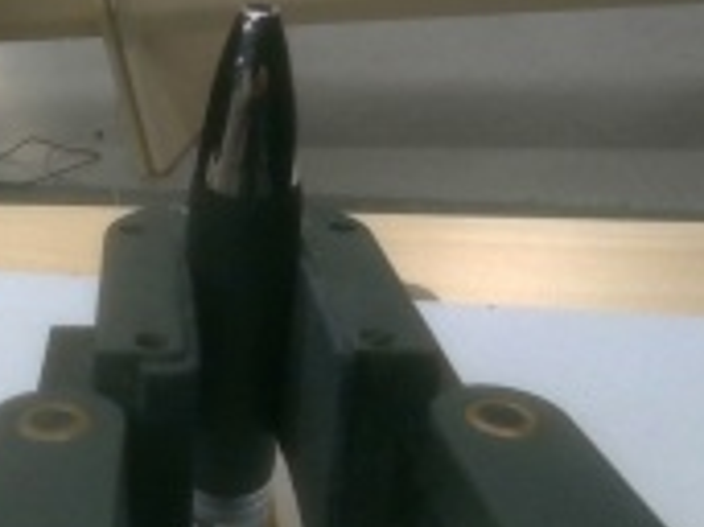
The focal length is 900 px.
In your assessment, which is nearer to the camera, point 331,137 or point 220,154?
point 220,154

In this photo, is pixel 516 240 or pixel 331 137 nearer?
pixel 516 240

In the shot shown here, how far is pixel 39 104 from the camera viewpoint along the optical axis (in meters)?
2.356

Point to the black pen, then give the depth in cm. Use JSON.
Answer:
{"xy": [249, 162], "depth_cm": 8.7}

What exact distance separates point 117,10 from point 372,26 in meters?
0.976

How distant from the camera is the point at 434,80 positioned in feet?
7.138

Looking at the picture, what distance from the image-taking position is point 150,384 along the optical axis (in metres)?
0.072

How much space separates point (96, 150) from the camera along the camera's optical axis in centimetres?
206.8

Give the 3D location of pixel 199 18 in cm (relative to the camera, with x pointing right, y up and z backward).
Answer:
(-29.1, 47.1, -168.3)

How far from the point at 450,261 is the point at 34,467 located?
396 millimetres

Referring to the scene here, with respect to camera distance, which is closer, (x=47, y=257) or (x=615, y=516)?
(x=615, y=516)

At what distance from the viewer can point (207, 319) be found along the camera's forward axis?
9.1 cm

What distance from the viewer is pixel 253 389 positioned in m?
0.093

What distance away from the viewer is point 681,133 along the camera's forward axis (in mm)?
1845

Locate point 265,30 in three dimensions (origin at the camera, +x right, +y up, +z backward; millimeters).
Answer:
(-8, 22, -85)

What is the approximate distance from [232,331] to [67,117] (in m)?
2.321

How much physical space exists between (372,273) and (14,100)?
254.3 cm

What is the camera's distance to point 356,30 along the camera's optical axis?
2.479 meters
